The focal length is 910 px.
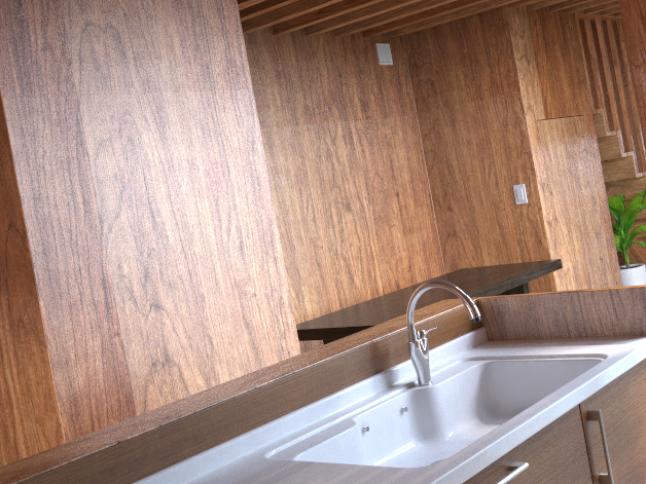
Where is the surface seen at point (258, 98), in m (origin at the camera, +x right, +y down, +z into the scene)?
(-0.36, -0.81, 5.13)

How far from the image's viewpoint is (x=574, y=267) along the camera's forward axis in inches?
235

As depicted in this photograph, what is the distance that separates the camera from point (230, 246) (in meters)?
3.18

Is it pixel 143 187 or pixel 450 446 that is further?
pixel 143 187

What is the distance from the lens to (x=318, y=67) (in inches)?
218

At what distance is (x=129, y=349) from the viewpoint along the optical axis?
9.32 feet

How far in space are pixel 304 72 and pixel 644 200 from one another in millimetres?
3360

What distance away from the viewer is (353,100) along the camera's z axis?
5.75 meters

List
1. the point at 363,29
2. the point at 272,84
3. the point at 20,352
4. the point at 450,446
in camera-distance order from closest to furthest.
1. the point at 450,446
2. the point at 20,352
3. the point at 272,84
4. the point at 363,29

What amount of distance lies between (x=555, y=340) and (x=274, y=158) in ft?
9.37

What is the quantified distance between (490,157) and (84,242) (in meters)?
3.67

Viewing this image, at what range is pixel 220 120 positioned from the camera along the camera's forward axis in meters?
3.20

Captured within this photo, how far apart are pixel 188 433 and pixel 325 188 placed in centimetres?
363

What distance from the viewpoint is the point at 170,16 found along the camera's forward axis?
3.08 m

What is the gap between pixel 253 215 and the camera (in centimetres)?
328

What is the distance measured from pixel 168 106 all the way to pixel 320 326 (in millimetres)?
1666

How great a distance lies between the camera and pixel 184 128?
10.1 ft

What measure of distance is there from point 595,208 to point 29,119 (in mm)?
4549

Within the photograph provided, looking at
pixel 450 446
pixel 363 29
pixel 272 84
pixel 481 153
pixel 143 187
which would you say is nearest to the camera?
pixel 450 446

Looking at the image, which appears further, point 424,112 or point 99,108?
point 424,112

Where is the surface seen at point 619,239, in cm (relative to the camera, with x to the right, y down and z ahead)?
(225, -1, 679)

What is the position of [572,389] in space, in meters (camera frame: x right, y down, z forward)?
(0.56, 0.33, 2.03)

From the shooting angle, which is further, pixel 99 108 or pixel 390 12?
pixel 390 12
